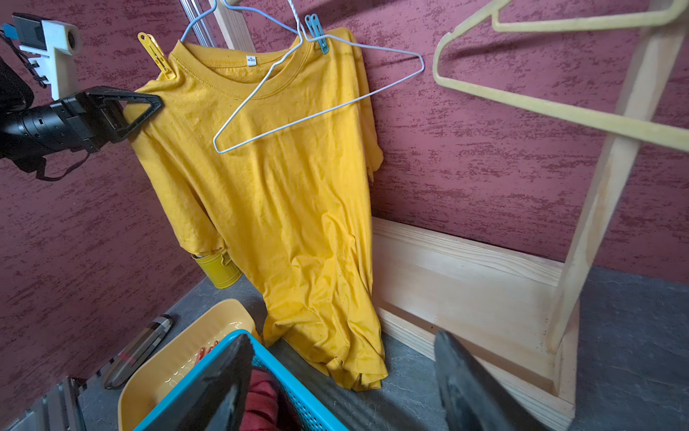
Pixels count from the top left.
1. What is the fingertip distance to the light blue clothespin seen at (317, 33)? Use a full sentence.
The Euclidean distance from the gripper fingertips to the light blue clothespin seen at (317, 33) is 438 millimetres.
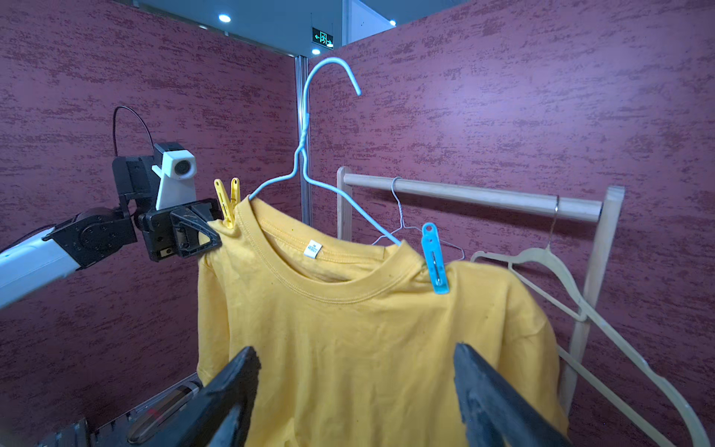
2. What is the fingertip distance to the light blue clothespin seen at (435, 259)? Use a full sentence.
The Euclidean distance from the gripper fingertips to the light blue clothespin seen at (435, 259) is 134 millimetres.
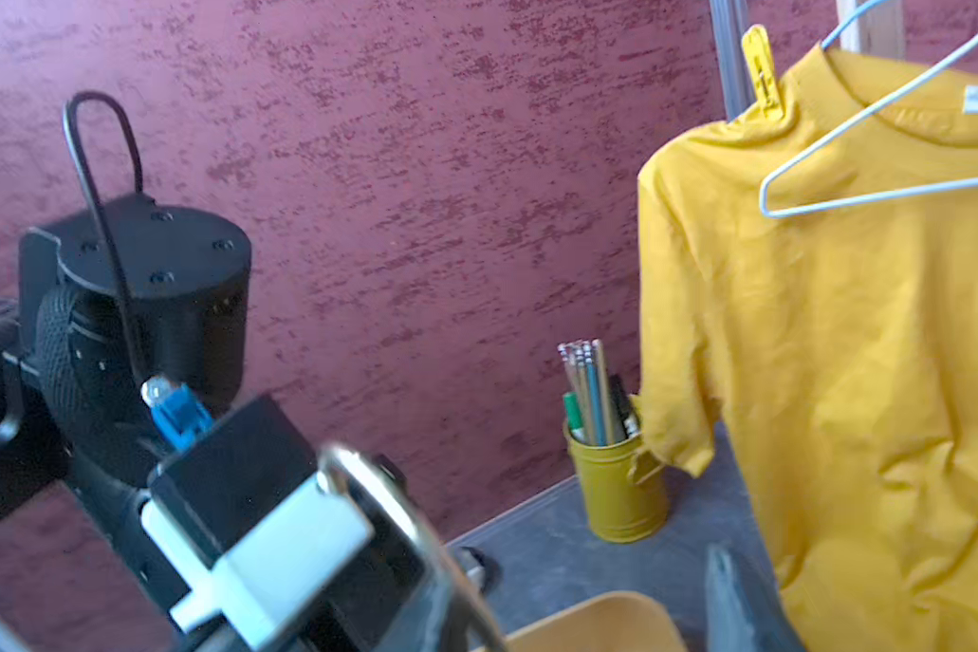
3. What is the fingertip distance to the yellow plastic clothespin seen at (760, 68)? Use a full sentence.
The Euclidean distance from the gripper fingertips to the yellow plastic clothespin seen at (760, 68) is 358 millimetres.
